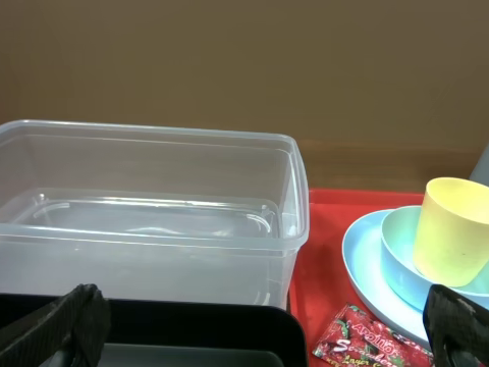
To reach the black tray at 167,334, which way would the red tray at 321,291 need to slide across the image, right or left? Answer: Left
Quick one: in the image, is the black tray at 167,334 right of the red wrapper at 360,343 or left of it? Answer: Left
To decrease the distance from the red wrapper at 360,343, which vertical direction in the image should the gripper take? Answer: Down
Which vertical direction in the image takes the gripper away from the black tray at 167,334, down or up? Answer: Up
